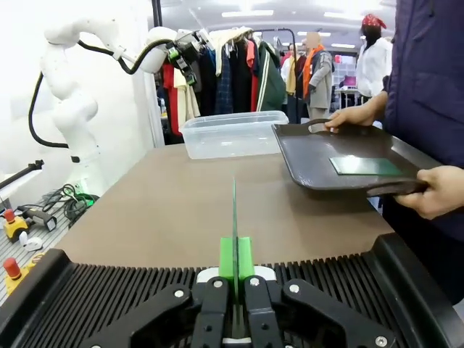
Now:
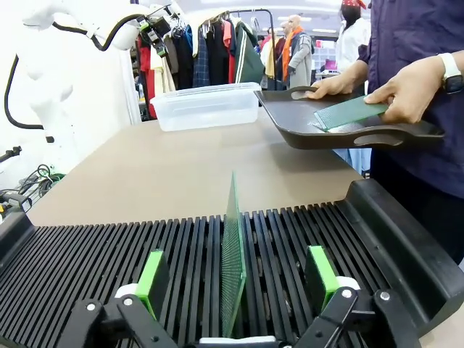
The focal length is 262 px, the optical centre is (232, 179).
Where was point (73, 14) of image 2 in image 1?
[99, 35]
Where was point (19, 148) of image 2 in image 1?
[41, 161]
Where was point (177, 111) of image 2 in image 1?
[206, 141]
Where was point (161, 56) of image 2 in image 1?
[190, 84]
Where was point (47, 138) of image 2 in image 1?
[72, 157]
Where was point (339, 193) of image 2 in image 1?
[365, 243]
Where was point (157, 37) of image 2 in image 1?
[186, 64]
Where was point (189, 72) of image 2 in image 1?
[212, 92]
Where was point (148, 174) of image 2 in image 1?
[182, 211]
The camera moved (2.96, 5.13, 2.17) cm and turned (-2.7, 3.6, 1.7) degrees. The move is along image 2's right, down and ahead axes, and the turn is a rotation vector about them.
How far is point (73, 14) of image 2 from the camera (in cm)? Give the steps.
In image 1: (99, 35)
Lens distortion: too large to triangulate
Depth ~ 67.5 cm
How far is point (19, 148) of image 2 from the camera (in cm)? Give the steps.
In image 1: (41, 161)
Lens distortion: too large to triangulate
Depth ~ 108.0 cm
